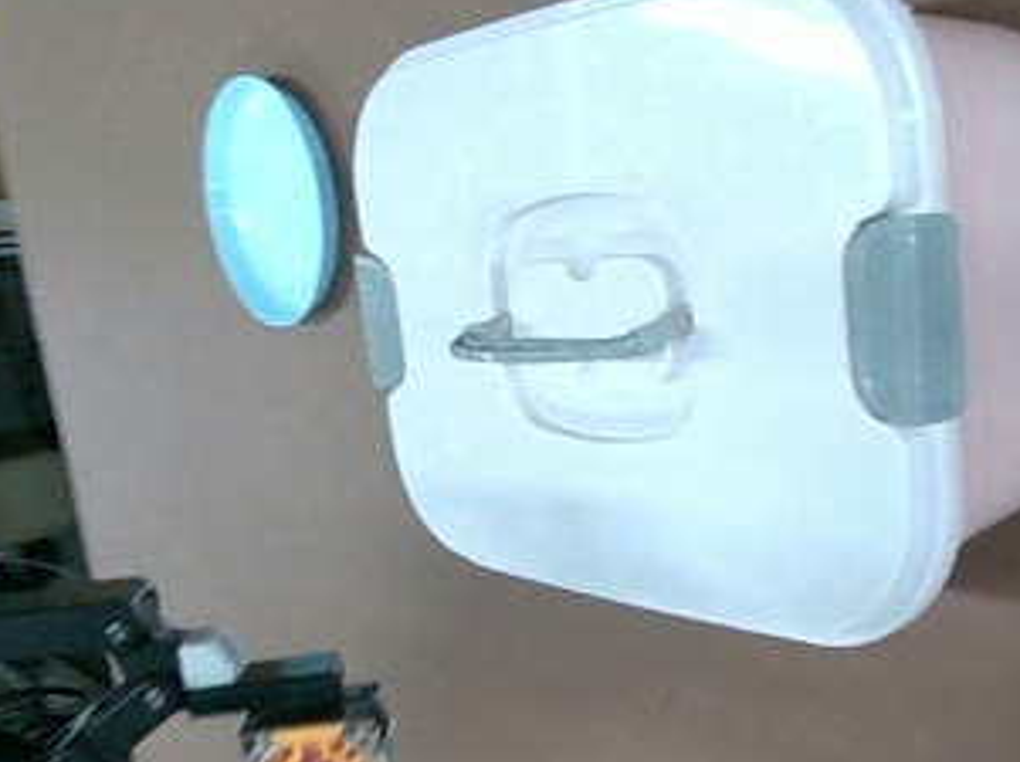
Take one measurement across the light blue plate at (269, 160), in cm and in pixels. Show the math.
True size ≈ 18.5 cm
Opposite edges: (271, 82), (271, 323)
Size in the image = 323 - 82 = 241 px
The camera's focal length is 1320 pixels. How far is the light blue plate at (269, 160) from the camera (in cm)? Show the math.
Distance = focal length · true size / size in the image = 1320 · 18.5 / 241 = 101.3 cm
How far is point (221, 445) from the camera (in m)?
1.213
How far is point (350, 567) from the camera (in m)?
1.077
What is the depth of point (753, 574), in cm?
49.1
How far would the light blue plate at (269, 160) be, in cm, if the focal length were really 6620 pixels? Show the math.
Distance = focal length · true size / size in the image = 6620 · 18.5 / 241 = 508.2 cm
